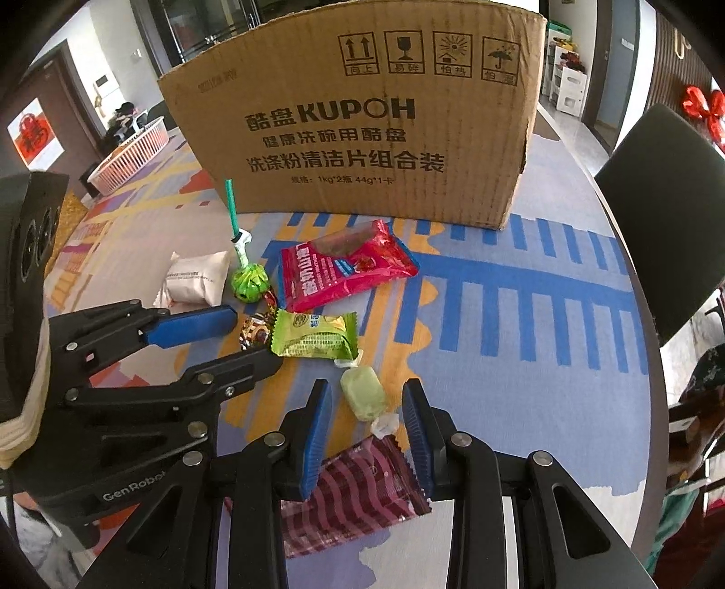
Using a camera-centered coordinate system with x right, y down, z forward, where is the pale green candy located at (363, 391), in centimetres?
Answer:
[-0.1, 3.6, 12.4]
